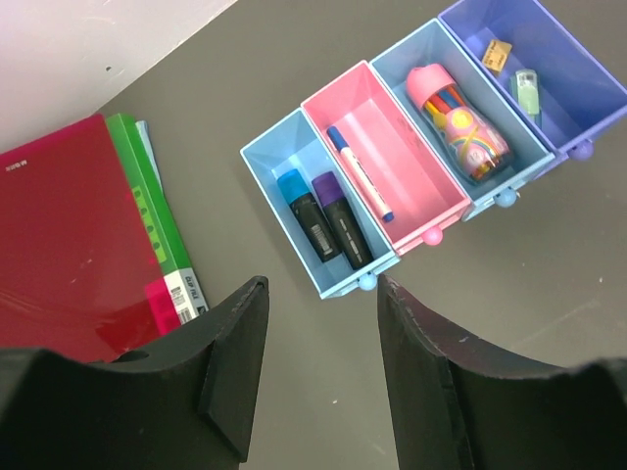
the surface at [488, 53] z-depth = 39.0 centimeters.
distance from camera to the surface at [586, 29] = 38.8 centimeters.
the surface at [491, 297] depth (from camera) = 37.0 centimeters.
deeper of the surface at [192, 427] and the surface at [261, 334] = The surface at [261, 334].
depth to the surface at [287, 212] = 39.9 centimeters.
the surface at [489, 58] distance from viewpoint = 38.8 centimeters.
